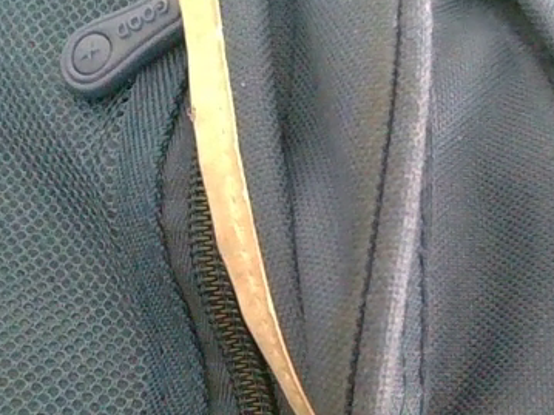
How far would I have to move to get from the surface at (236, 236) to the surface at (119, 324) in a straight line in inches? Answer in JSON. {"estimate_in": 1.5}
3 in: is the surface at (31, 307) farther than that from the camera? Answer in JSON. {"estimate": true}
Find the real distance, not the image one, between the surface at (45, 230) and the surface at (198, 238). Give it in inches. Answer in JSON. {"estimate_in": 1.3}
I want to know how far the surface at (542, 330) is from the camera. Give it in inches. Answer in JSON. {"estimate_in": 4.0}
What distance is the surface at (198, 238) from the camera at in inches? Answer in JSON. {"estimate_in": 4.4}
